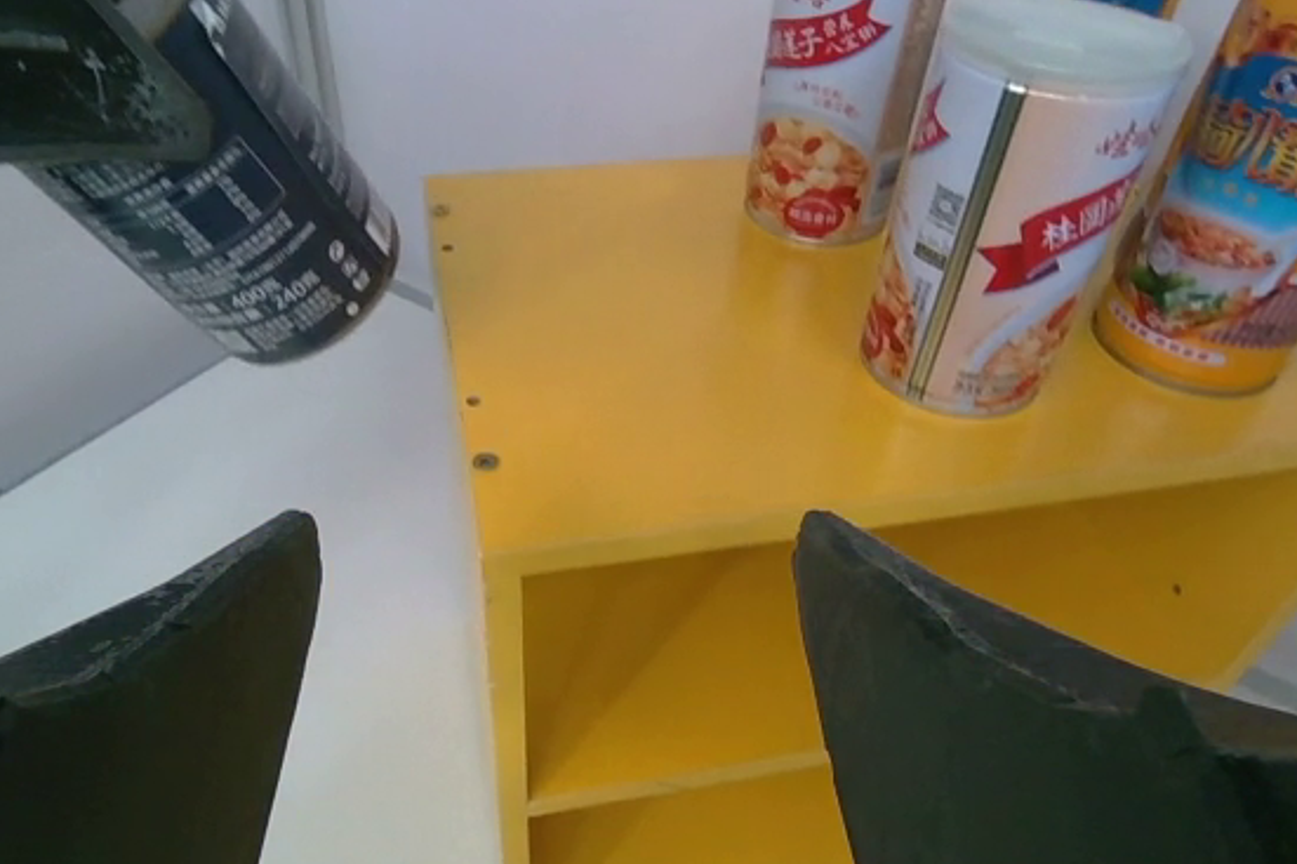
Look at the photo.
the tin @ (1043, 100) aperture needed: 6.2 centimeters
